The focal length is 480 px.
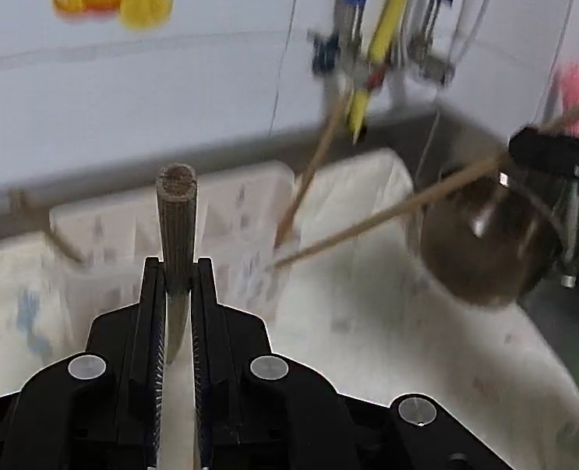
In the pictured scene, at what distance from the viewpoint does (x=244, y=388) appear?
0.08 m

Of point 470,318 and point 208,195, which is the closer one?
point 208,195

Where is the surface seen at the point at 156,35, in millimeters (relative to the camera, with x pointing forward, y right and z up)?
(352, -104, 160)

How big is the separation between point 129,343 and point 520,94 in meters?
0.65

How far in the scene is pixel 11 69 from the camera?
291 millimetres

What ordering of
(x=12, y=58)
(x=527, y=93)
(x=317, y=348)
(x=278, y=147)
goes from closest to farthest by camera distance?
(x=12, y=58) < (x=317, y=348) < (x=278, y=147) < (x=527, y=93)

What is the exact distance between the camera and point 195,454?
33.6 cm

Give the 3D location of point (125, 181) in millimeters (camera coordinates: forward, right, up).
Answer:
(400, -142, 46)

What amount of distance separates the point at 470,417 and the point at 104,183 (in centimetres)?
40.1

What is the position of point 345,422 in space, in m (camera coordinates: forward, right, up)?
(0.075, 0.010, -0.031)

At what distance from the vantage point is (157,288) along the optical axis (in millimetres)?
112

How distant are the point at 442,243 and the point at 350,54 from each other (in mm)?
232

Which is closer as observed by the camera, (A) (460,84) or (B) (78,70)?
(B) (78,70)

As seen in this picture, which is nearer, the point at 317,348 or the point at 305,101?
the point at 317,348

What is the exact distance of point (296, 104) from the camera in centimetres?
50.9

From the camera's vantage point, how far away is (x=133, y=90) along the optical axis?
1.220ft

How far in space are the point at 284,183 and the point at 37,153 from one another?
0.21 meters

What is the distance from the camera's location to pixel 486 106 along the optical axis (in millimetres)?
642

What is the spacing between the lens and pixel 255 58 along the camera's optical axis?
0.43 m

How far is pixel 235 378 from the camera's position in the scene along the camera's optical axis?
0.283 feet

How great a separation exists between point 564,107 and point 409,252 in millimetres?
288

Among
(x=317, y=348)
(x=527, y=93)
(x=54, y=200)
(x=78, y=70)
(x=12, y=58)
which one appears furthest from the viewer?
(x=527, y=93)

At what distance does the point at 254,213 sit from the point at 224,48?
149 millimetres
